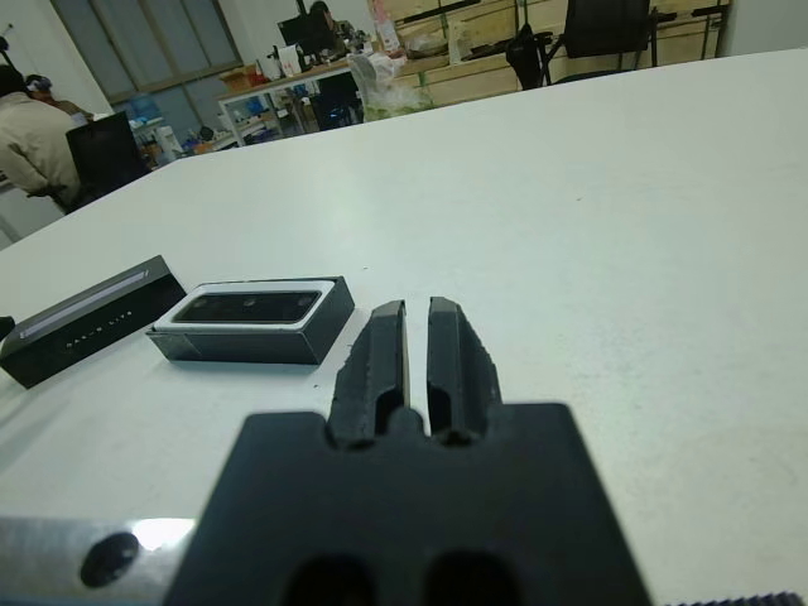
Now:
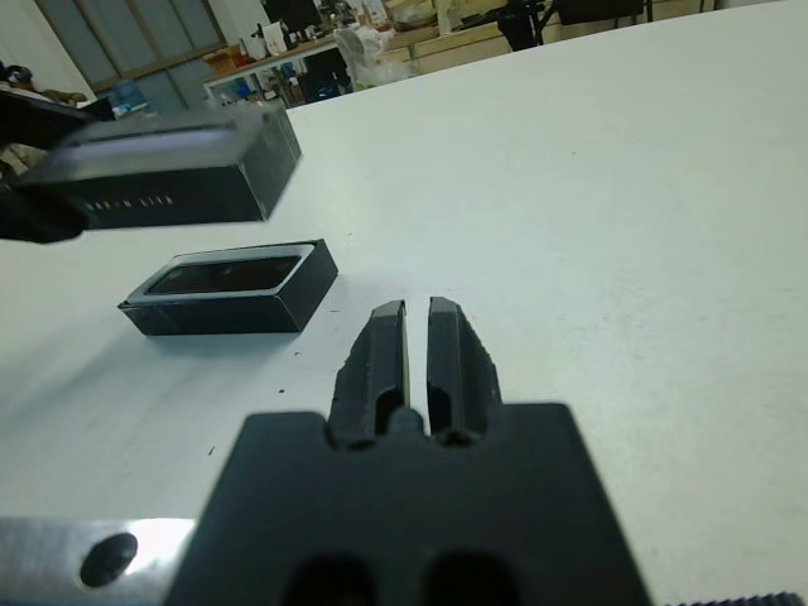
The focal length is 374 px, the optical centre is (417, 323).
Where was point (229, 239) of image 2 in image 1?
[248, 265]
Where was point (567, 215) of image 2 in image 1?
[572, 261]
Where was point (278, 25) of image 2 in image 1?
[294, 48]
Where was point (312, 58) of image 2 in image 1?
[325, 81]
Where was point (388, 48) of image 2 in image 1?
[399, 74]
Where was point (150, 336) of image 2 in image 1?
[174, 361]
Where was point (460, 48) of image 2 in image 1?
[469, 77]
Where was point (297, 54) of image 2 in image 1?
[310, 77]
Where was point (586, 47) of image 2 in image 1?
[592, 90]
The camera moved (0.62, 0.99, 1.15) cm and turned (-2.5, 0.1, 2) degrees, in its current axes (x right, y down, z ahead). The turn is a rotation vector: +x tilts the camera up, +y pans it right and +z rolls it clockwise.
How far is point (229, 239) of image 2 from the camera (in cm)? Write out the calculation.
Same point in image 1: (248, 265)
Lens distortion: small
With the camera's turn undone = (248, 265) rotated by (2.5, -0.1, -2) degrees = (244, 254)
Disparity in x = 244 - 229 = 15 px
Pixels from centre = 244 - 417 = -173 px
Depth = (focal length * move right - pixels from centre * move ahead) / disparity = (374 * 0.62 - (-173) * 1.15) / 15 = (231.88 - (-198.95)) / 15 = 430.83 / 15 = 28.7 cm
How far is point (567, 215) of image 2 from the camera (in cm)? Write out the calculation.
Same point in image 1: (572, 261)
Lens distortion: small
With the camera's turn undone = (572, 261) rotated by (2.5, -0.1, -2) degrees = (570, 239)
Disparity in y = 239 - 215 = 24 px
Pixels from centre = 239 - 323 = -84 px
Depth = (focal length * move down - pixels from centre * move ahead) / disparity = (374 * 0.99 - (-84) * 1.15) / 24 = (370.26 - (-96.6)) / 24 = 466.86 / 24 = 19.5 cm
